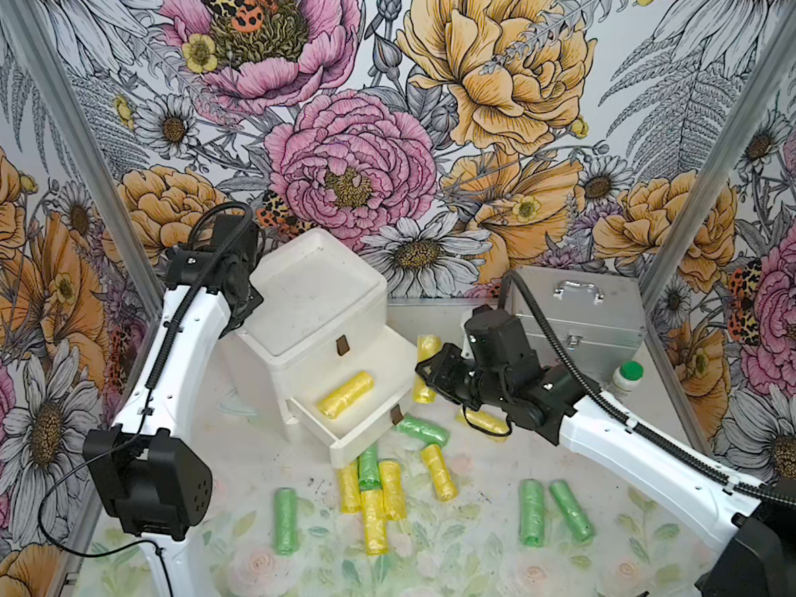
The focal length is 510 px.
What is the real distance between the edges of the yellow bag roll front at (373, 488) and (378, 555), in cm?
11.1
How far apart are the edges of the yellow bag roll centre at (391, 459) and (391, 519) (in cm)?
10.7
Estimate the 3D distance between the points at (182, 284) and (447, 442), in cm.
59.4
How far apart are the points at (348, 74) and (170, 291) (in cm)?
53.7
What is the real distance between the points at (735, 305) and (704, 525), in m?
0.680
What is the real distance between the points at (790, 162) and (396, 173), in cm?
66.9
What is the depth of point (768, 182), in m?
0.889
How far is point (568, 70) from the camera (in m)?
0.878
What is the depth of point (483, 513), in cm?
91.3
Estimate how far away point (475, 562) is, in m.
0.854
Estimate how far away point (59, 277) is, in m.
0.902
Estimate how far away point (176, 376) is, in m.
0.524
